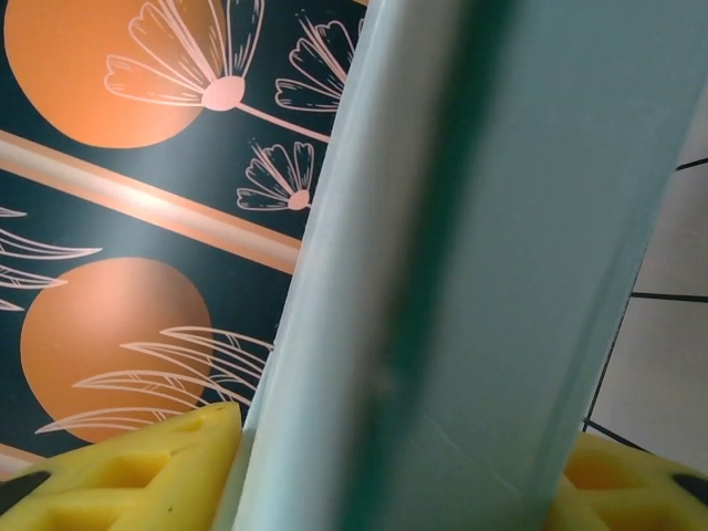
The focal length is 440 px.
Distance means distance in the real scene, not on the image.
Question: What is the Euclidean distance between the point at x=90, y=116 and the point at x=188, y=282?
Answer: 23.2 cm

Question: What's farther from the viewpoint: the point at x=355, y=304 or the point at x=188, y=282?
Answer: The point at x=188, y=282

Question: What distance separates the point at x=263, y=236 from the point at x=19, y=406?
Answer: 35.5 cm

Question: Find the real distance, not the image one, between the point at x=309, y=153 and the point at x=355, y=304.
Answer: 51.0 cm

Question: I want to know how far the point at x=687, y=414 is from the camera.
Answer: 24.5 cm

Question: Say the depth of the point at x=19, y=406.
Answer: 51.8 cm

